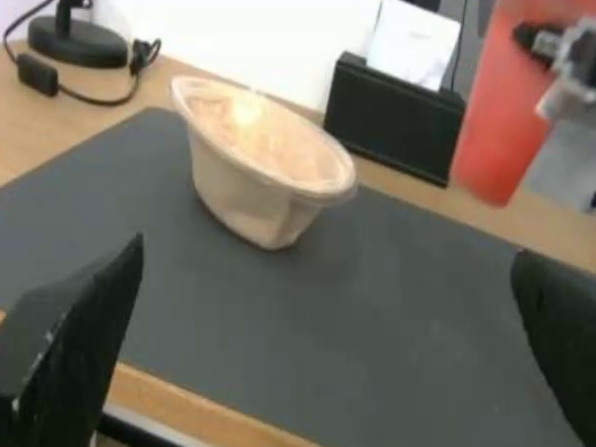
* **farther item, the spot at [385, 136] vs the spot at [335, 175]:** spot at [385, 136]
* **the spot at [335, 175] to the spot at [12, 275] straight line (centimetres):** 25.5
* **closer one (the spot at [129, 181], the spot at [315, 329]):** spot at [315, 329]
* **the spot at [298, 257] z distance from camera (centimetres):** 42.5
* **the spot at [153, 326] distance from lens (centimetres):** 30.4
* **the spot at [12, 275] distance from lens (centimetres):** 30.5
* **3D distance between the spot at [153, 326] and the spot at [385, 136] (centimetres):** 48.2
* **distance the spot at [315, 329] to the spot at [129, 181] (centimetres):** 21.5
